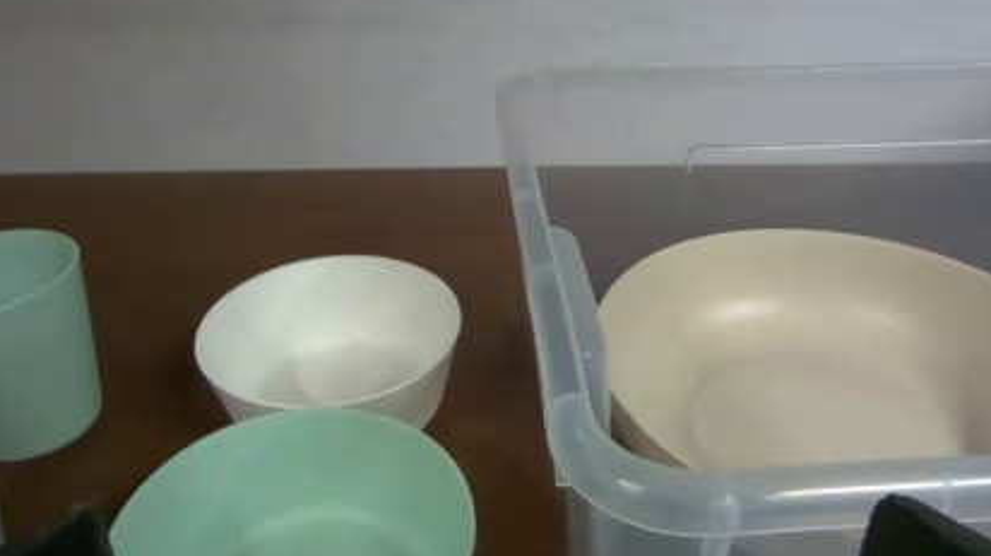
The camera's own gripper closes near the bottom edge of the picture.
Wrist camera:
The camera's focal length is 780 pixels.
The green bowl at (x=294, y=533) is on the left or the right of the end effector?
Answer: left
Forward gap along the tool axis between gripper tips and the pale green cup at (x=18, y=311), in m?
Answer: 0.198 meters
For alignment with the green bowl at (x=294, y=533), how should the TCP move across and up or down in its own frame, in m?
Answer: left: 0.080 meters; down: 0.156 meters
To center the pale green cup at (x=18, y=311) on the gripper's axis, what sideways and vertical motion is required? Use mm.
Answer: left: 191 millimeters; down: 80 millimeters
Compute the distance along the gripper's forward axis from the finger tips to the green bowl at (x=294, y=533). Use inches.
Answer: 6.2 inches
